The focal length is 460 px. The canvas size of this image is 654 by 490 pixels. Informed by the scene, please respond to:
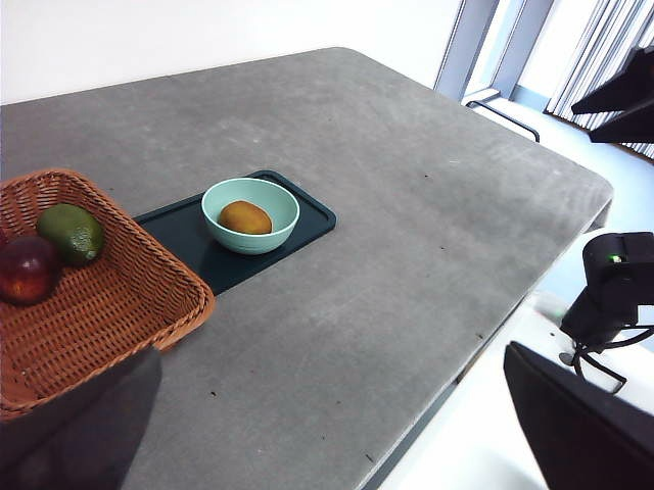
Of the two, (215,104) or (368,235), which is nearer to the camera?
(368,235)

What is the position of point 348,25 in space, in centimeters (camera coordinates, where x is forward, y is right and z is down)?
(126.8, 3.9, -60.2)

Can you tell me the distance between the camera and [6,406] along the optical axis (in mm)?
337

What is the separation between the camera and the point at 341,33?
126.7 cm

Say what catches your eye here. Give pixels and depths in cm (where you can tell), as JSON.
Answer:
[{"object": "yellowish fruit", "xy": [245, 216], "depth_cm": 57.4}, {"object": "bench", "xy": [388, 184], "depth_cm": 78.8}, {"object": "dark plate", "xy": [306, 210]}, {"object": "wicker basket", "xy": [92, 295], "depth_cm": 48.9}]

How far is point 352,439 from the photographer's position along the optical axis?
1.433ft

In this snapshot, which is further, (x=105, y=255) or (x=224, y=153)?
(x=224, y=153)

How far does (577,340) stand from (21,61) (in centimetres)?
89.5

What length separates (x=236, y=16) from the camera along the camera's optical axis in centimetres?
97.7

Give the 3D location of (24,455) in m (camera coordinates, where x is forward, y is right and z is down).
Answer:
(0.075, -0.051, 0.034)

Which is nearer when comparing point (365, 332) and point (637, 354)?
point (365, 332)

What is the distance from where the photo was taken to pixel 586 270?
1.806 feet

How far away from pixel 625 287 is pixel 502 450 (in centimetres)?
22.6

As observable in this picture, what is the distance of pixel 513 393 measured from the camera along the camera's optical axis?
0.116 meters

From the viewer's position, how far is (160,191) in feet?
2.158

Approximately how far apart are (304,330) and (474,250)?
0.313 meters

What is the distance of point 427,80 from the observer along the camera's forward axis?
184.6 centimetres

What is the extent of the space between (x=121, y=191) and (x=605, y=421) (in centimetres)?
66.2
